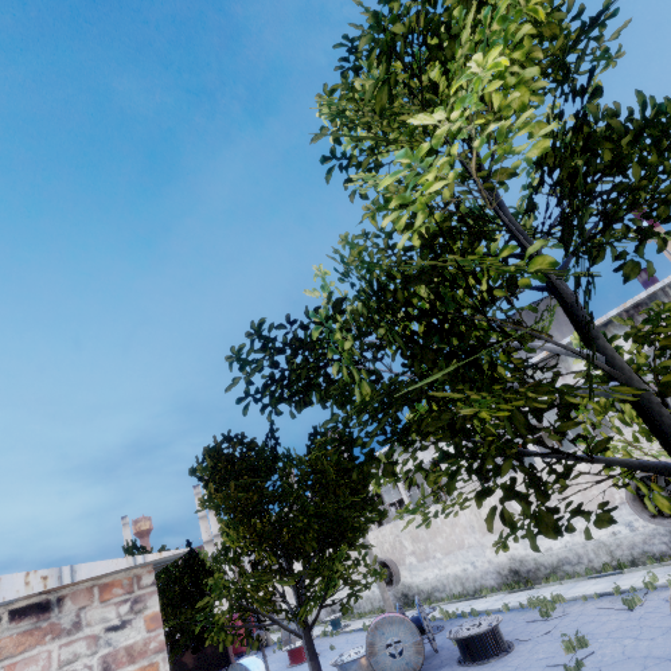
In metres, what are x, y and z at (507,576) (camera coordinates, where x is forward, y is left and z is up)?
(23.01, -9.37, -13.29)

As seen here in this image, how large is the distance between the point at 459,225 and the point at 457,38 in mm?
2922

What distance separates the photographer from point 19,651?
2.94m

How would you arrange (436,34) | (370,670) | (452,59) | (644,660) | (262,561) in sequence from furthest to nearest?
(370,670), (644,660), (262,561), (452,59), (436,34)

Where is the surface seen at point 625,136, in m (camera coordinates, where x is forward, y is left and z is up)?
(4.97, -3.11, 2.11)

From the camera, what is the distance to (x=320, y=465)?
1055 centimetres

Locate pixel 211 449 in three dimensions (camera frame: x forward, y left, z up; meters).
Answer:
(10.77, 3.22, -3.01)

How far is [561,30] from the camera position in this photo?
5.51m

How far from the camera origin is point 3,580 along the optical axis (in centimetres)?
295

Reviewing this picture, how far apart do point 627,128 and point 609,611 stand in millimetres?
16261

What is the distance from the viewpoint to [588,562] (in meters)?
20.1

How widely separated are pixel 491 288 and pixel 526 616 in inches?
711

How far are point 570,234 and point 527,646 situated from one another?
51.5ft

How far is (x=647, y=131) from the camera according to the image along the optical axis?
5.05m

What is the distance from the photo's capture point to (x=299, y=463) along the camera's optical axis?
11.0 meters

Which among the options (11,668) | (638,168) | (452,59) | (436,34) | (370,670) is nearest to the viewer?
(11,668)

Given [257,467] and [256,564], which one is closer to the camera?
[257,467]

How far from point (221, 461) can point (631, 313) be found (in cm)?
1862

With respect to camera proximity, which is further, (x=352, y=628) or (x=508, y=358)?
(x=352, y=628)

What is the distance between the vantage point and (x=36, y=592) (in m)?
3.01

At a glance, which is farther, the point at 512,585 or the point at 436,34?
the point at 512,585

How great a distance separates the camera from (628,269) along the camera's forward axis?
5.06 meters

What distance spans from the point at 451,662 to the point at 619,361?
15.4 metres
